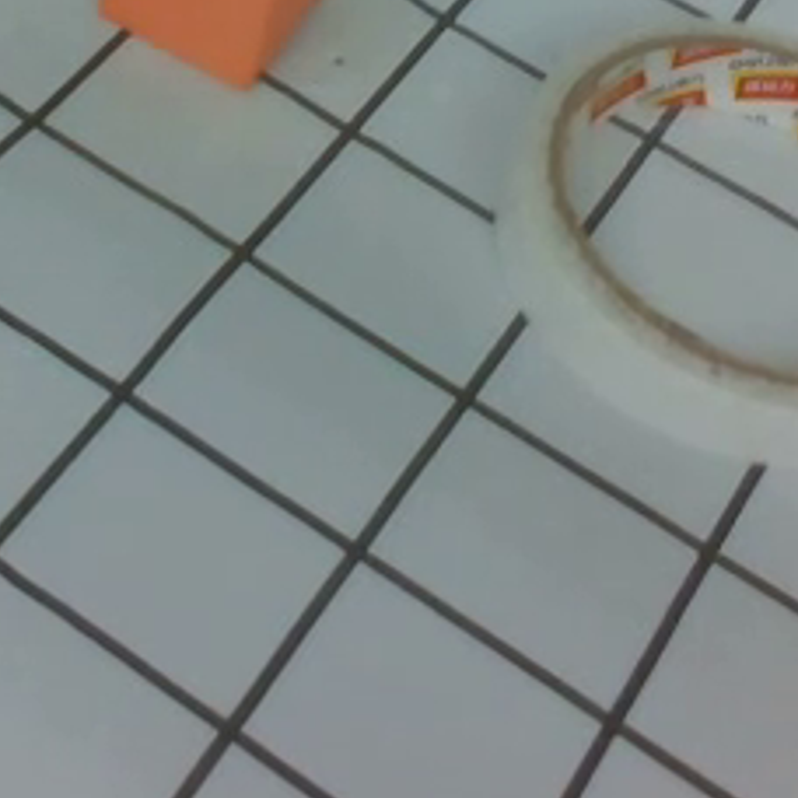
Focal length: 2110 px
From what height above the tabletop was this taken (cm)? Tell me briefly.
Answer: It's 31.8 cm up.
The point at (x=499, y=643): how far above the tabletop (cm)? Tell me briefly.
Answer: It's 0.0 cm up.
